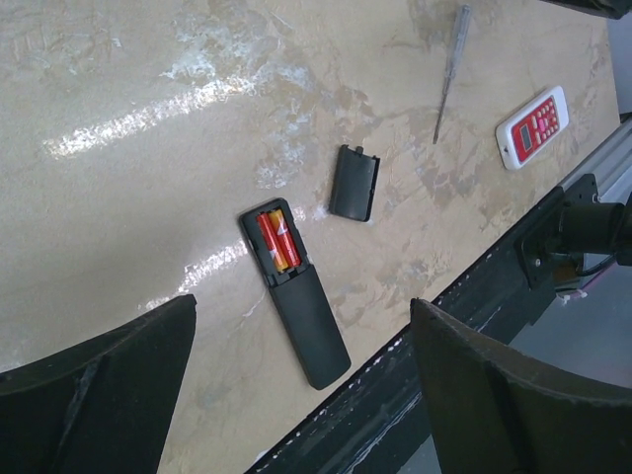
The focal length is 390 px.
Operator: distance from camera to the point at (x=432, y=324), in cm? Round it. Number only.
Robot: 12
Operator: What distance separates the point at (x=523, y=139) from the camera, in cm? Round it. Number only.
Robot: 42
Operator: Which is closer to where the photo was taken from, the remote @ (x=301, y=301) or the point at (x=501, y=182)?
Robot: remote @ (x=301, y=301)
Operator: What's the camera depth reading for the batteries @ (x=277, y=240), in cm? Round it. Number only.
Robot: 27
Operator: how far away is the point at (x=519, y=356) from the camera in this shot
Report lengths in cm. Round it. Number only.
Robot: 9
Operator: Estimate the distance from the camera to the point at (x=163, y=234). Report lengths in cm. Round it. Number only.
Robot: 24
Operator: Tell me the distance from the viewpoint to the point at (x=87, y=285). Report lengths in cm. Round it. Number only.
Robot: 22
